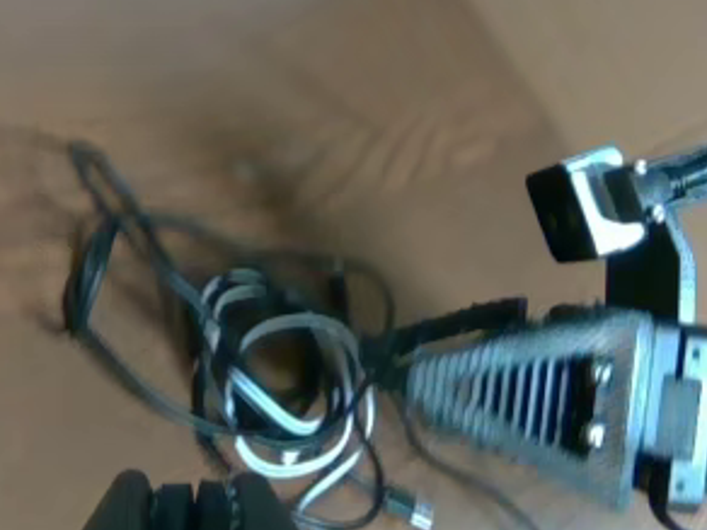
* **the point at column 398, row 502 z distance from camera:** 18.1 in
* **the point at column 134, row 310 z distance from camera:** 15.0 in
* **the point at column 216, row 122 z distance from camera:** 19.7 in
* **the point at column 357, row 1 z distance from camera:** 29.1 in
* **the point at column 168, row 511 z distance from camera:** 3.3 in
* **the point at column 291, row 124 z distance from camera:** 22.3 in
